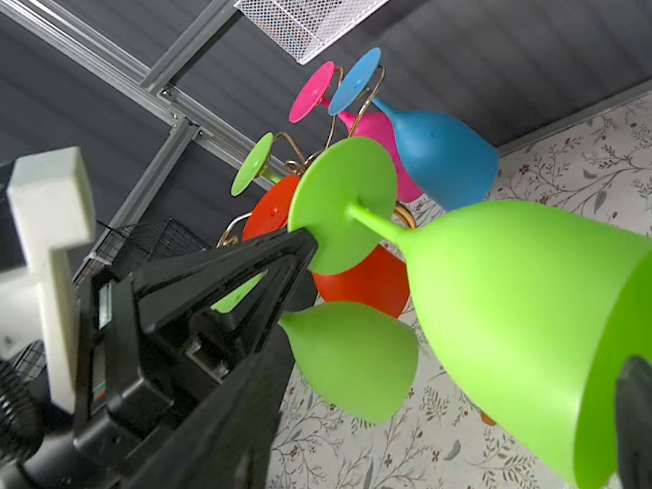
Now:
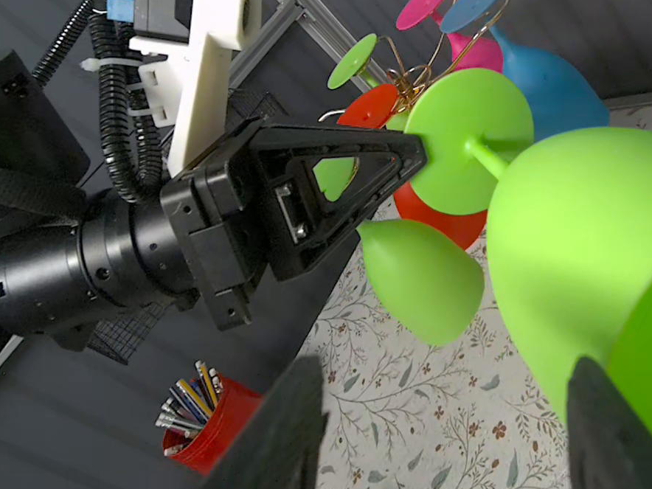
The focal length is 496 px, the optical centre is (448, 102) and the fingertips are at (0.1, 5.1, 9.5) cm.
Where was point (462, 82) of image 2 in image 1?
[333, 157]
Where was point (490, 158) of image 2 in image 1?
[373, 220]
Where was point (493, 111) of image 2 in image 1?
[363, 173]
